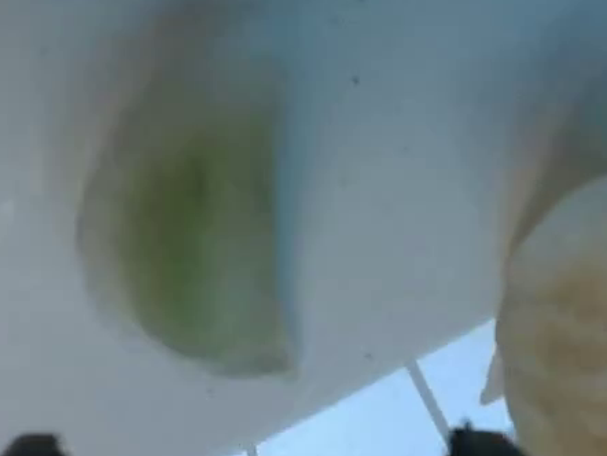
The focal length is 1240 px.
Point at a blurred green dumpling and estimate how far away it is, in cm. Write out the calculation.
Pixel: (188, 243)
Opposite edges: (175, 75), (186, 358)
Size in pixels = sqrt((186 - 175)**2 + (358 - 75)**2) = 283 px
Actual size ~ 3.6 cm
Distance from the camera = focal length * actual size / size in pixels = 1240 * 3.6 / 283 = 15.8 cm
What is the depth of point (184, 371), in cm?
16.6
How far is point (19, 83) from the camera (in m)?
0.146
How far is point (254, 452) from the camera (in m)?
0.172
